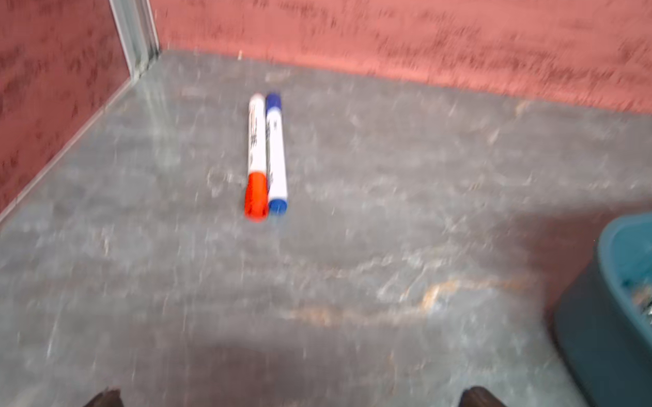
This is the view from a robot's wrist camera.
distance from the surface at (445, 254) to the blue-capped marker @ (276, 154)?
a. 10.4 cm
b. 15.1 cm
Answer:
b
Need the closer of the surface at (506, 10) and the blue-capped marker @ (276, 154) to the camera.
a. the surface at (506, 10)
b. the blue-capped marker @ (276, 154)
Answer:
b
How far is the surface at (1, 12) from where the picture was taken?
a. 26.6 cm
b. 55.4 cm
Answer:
a
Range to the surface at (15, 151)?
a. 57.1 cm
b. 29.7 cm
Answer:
b
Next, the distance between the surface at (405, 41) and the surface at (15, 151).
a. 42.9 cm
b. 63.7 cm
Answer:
a
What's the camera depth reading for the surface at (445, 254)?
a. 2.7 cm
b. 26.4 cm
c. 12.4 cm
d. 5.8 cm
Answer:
b
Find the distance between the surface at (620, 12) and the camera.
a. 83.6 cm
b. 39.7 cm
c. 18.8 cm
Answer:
b
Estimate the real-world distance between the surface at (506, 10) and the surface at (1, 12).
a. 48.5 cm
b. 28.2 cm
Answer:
a
